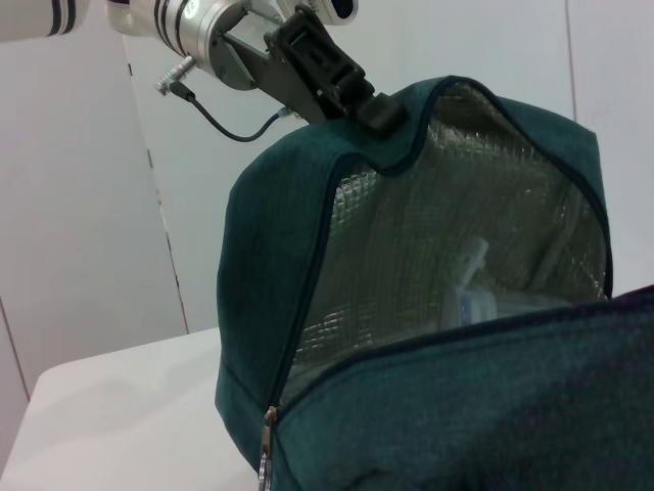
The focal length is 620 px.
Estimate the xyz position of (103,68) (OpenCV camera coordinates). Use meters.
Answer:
(-0.464, -0.361, 1.259)

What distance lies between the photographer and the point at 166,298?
1.379m

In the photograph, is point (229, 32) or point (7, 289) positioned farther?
point (7, 289)

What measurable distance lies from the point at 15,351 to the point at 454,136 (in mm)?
1295

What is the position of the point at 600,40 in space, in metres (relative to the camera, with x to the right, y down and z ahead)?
(0.233, -0.181, 0.546)

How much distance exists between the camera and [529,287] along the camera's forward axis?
0.351 metres

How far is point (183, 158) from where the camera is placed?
130.9cm

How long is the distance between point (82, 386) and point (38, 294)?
32.83 inches

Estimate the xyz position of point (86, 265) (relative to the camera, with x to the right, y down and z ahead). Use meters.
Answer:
(-0.529, 0.039, 1.332)

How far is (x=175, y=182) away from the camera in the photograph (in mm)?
1320

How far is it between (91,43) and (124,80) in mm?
90

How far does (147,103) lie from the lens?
1278 millimetres

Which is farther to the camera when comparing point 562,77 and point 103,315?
point 103,315

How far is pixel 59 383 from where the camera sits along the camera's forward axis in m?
0.600

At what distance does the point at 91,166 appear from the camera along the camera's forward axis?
4.256ft

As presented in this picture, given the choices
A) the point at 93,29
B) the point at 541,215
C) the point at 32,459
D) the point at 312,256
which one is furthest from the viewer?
the point at 93,29

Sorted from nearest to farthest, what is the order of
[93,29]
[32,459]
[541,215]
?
1. [541,215]
2. [32,459]
3. [93,29]

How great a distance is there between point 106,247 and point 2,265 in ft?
0.682

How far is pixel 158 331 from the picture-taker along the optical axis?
139.1 cm

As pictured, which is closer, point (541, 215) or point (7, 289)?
point (541, 215)

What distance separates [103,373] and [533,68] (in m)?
0.524

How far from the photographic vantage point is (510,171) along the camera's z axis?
321mm

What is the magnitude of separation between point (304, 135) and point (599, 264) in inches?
6.94
